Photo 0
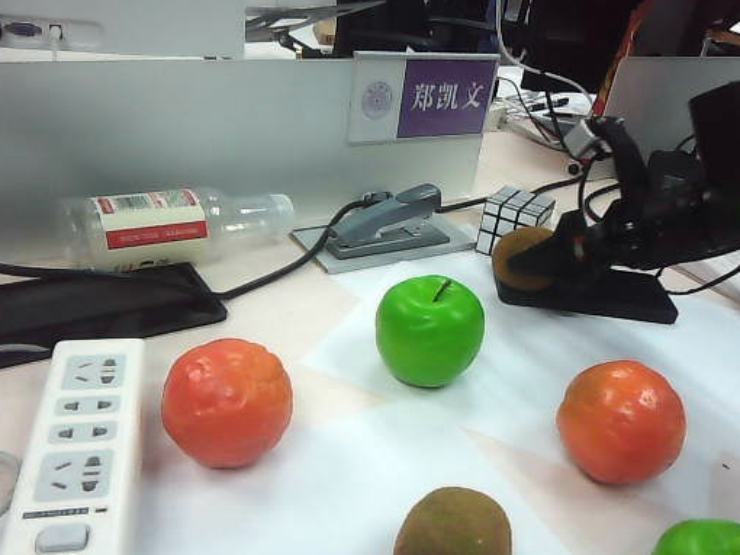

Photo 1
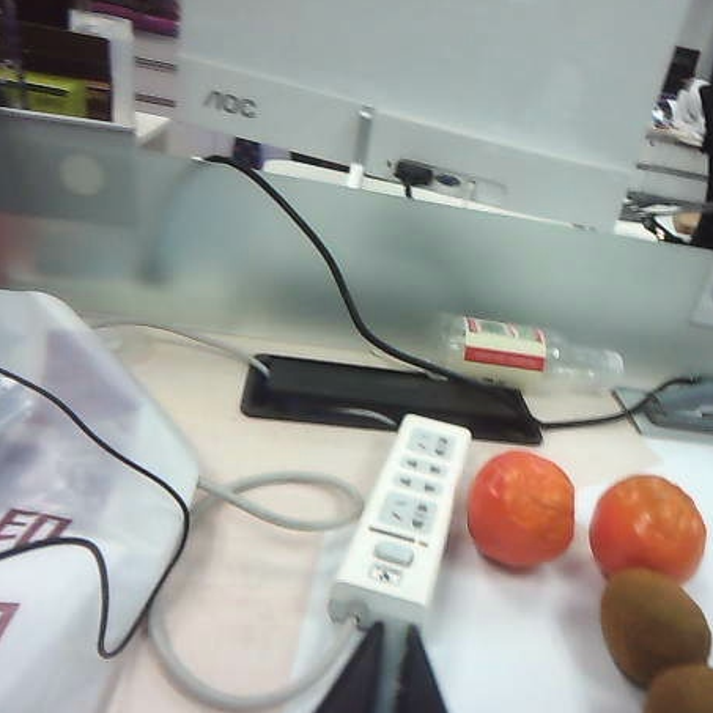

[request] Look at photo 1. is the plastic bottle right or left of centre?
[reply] right
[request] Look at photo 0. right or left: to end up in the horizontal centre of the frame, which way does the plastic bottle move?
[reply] right
